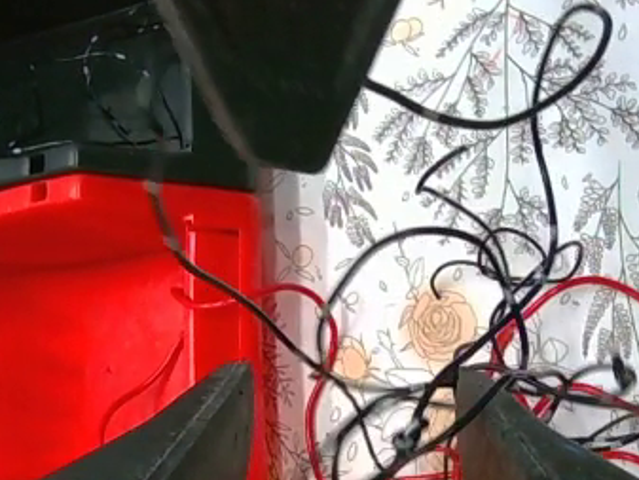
depth from camera for pixel (412, 209)
(Unit: cm) Roughly is fine.
Answer: 29
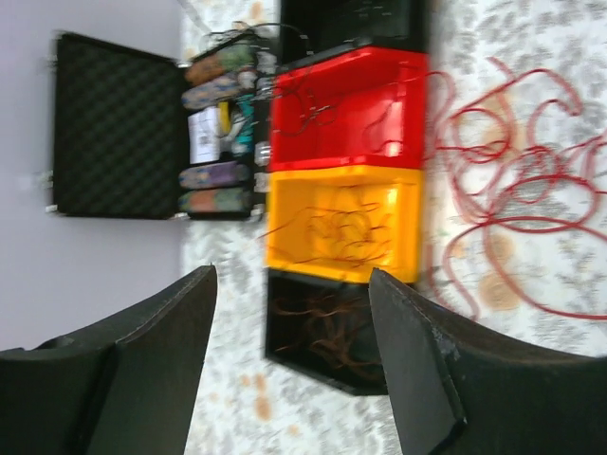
depth from camera for pixel (133, 432)
(Unit: cm) Roughly is fine.
Answer: 8
